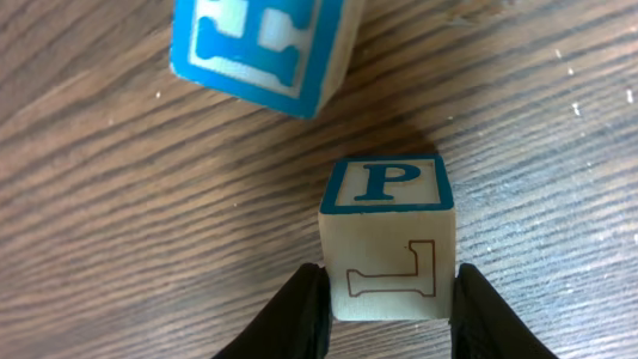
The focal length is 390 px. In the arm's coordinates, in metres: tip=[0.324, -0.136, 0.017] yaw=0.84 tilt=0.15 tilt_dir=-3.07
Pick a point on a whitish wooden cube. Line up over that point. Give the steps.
Whitish wooden cube: pixel (388, 214)
Where the gripper would land: (374, 286)
Gap right in the image ≈ 0.004 m
Gap up in the image ≈ 0.024 m
Image right, in the arm's axes = (cos(yaw), sin(yaw)) = (cos(0.84), sin(0.84)) = (0.667, 0.745)
Image up, in the arm's axes = (-sin(yaw), cos(yaw)) = (-0.745, 0.667)
Move = gap right * image right + gap up * image up = 0.004 * (0.667, 0.745) + 0.024 * (-0.745, 0.667) = (-0.015, 0.019) m
New position = tip + move = (0.324, -0.136) + (-0.015, 0.019) = (0.309, -0.117) m
Length of the move = sqrt((-0.015)^2 + 0.019^2) = 0.024 m
Lined up already (within 0.02 m)? 0.024 >= 0.02, so no
